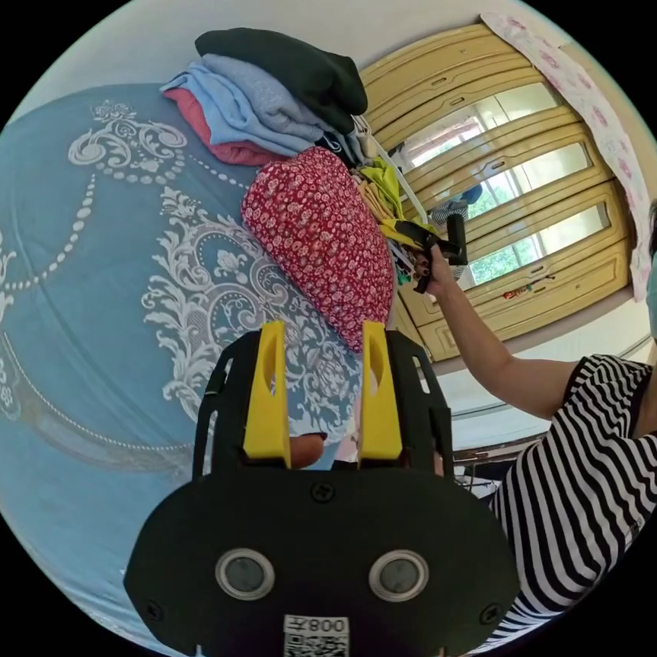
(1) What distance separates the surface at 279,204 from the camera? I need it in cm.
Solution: 26.0cm.
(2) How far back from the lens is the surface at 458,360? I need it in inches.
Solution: 57.4in.
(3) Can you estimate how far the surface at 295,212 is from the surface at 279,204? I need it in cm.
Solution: 2.5cm.
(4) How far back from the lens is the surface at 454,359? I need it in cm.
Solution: 149.5cm.
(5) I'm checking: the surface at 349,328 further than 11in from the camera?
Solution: Yes.
